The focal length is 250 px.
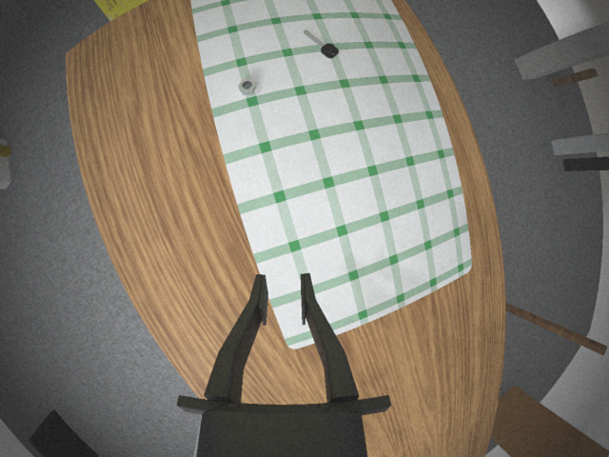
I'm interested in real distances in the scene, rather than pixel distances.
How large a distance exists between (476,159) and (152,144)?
1.346 ft

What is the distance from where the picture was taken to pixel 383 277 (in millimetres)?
276

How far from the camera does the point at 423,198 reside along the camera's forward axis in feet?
0.90

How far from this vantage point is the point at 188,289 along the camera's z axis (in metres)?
0.24

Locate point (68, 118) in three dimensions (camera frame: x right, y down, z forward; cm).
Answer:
(-121.0, -56.2, 77.3)

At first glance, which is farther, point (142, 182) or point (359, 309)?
point (359, 309)

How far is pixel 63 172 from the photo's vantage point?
2.638ft

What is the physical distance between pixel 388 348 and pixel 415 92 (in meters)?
0.33

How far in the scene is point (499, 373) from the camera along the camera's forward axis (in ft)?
1.19

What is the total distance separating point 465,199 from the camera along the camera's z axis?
0.29 metres

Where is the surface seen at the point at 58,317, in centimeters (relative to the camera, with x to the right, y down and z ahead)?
(-139.4, 50.4, 85.2)

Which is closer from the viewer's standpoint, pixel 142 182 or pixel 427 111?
pixel 142 182

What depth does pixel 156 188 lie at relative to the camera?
0.737 feet

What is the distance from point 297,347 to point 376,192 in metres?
0.20

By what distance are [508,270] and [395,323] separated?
1.68 m

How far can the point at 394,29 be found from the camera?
247 mm
